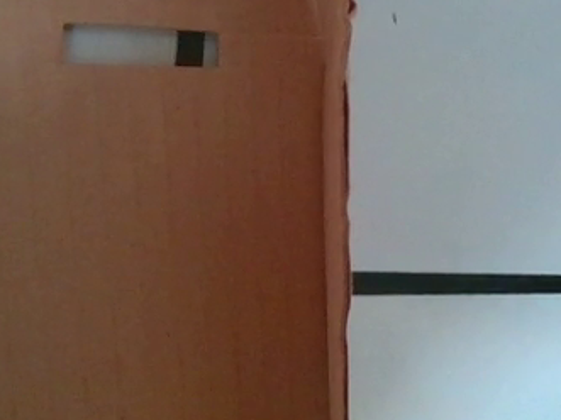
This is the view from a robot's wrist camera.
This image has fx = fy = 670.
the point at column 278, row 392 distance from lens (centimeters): 10.1
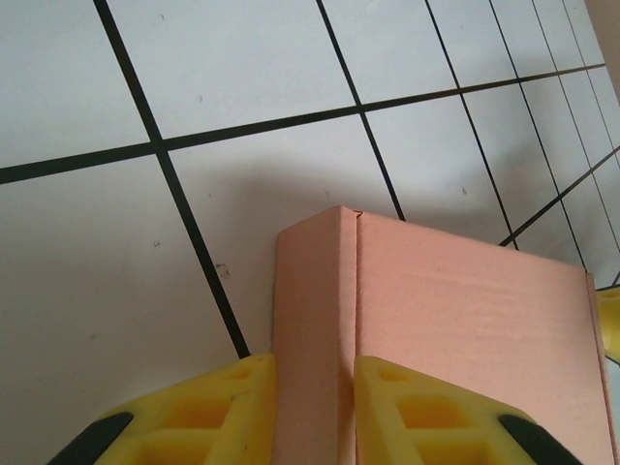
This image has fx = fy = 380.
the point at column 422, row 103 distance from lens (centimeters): 21.5
